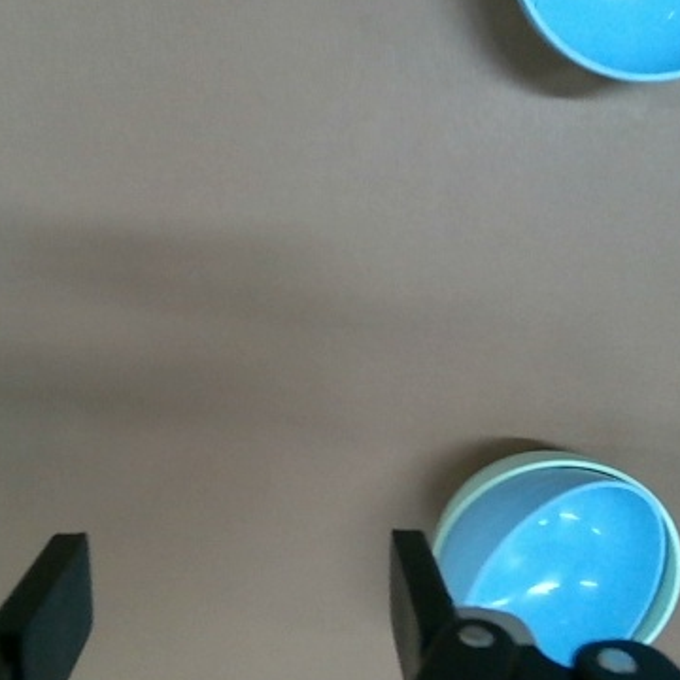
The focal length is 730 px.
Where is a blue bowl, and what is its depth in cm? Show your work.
Position in the image: (565, 569)
Edge pixels: (458, 493), (672, 613)
Size in pixels = sqrt((672 - 458)^2 + (613 - 493)^2) = 245 px
True size: about 13.3 cm
Depth = focal length * true size / size in pixels = 730 * 13.3 / 245 = 39.6 cm
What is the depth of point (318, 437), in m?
0.43
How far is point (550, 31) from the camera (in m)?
0.34
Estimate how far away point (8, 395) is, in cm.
43.1
